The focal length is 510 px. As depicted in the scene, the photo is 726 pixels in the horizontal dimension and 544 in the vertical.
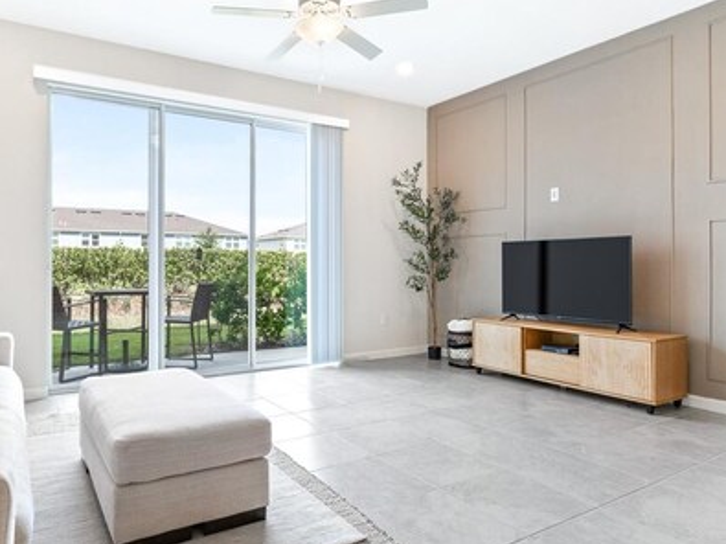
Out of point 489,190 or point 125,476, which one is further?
point 489,190

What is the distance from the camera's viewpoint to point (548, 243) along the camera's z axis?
456cm

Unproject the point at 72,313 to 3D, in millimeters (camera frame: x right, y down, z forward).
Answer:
(-2420, 343, 3955)

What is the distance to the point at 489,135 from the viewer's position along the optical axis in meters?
5.35

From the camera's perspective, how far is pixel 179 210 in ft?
14.4

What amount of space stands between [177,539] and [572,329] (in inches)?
134

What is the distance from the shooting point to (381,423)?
3337 millimetres

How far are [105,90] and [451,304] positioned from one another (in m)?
4.07

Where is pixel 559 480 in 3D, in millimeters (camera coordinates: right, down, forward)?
(917, 994, 2541)

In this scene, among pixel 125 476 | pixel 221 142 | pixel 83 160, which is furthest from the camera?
pixel 221 142

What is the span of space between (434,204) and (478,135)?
2.93 ft

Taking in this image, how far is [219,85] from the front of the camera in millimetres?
4469

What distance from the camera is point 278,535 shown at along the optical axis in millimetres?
1899

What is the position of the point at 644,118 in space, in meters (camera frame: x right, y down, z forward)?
(2.14, -1.19, 4.19)

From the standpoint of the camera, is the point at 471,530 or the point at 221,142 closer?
the point at 471,530

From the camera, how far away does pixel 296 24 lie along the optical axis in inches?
121

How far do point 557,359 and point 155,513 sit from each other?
344cm

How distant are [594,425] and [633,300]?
128cm

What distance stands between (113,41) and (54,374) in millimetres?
2762

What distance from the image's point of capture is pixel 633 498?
2373 mm

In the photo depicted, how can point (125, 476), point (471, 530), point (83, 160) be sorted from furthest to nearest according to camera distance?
point (83, 160) → point (471, 530) → point (125, 476)

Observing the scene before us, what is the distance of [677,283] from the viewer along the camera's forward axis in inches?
159
